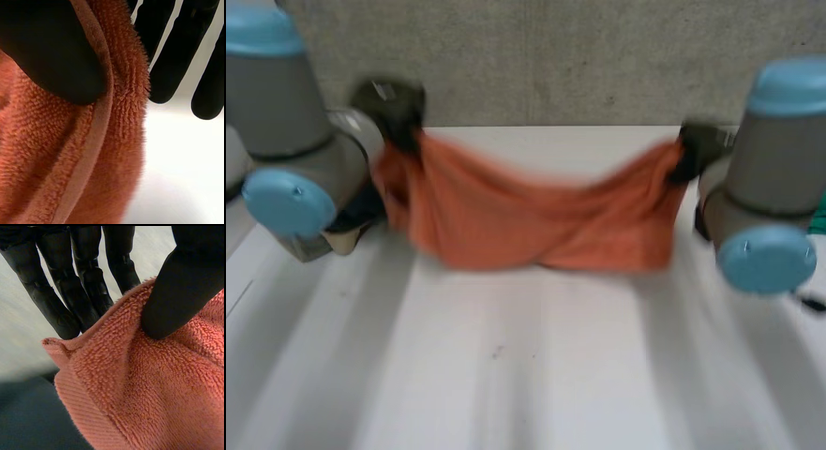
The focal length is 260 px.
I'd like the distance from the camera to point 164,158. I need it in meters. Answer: 0.364 meters
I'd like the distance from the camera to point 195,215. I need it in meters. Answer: 0.269 meters
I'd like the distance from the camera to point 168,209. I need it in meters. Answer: 0.275 meters
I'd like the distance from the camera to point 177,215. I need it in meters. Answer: 0.268 meters
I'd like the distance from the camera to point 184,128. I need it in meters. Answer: 0.465 meters
